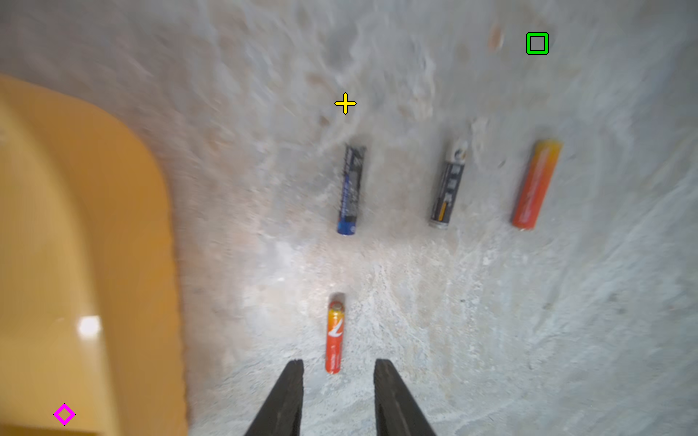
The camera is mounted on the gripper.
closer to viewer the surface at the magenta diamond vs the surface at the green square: The surface at the green square.
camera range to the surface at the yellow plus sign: 12.3 centimetres.
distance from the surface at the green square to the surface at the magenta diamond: 35.7 centimetres.
